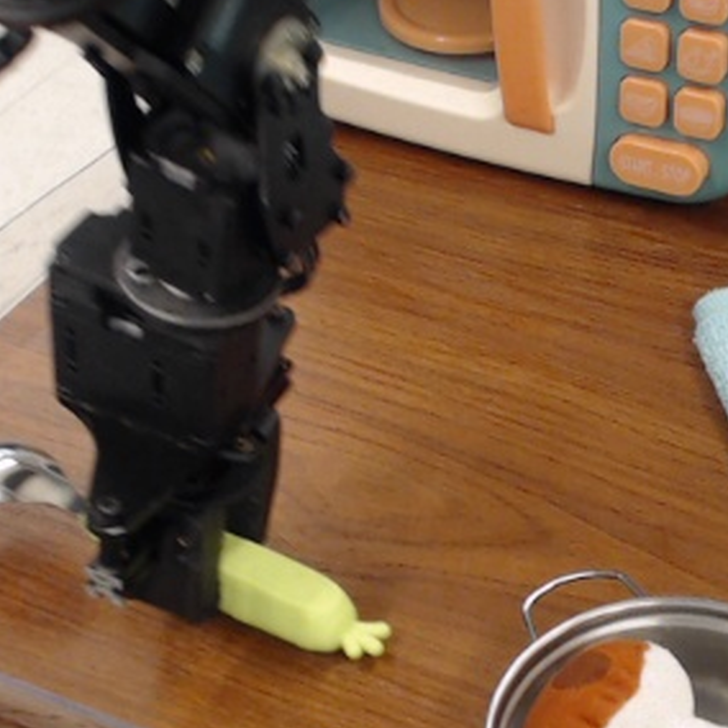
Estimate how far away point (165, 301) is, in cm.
37.5
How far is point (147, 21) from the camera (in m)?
0.30
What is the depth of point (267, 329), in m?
0.44
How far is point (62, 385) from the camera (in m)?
0.41
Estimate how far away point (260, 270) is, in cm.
38.2
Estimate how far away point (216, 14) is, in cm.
30.7
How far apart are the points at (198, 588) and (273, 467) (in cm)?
4.5
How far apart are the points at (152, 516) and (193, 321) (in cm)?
6.2
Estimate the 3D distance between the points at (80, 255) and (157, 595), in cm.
10.6
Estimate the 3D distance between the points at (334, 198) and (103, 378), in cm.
7.7
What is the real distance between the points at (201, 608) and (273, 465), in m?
0.05
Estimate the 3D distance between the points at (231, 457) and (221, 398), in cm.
5.1
